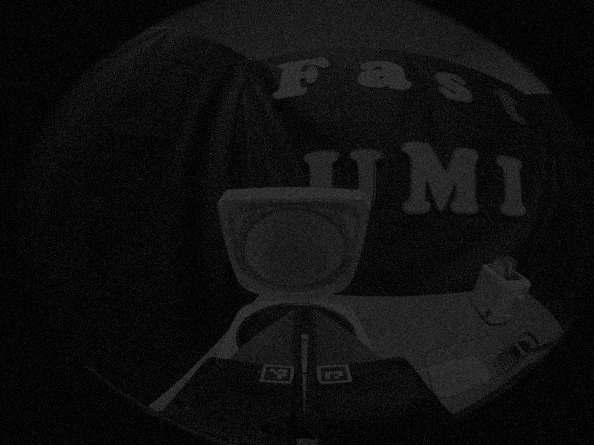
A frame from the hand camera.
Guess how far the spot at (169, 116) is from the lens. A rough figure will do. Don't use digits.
forty-three centimetres
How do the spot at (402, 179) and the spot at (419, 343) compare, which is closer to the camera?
the spot at (419, 343)
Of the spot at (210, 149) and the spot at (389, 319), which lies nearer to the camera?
the spot at (389, 319)
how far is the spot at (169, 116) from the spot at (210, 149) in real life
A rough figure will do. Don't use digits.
twenty-three centimetres
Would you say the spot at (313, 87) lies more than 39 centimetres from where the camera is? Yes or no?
yes
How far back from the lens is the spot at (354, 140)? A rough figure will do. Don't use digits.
sixty-five centimetres
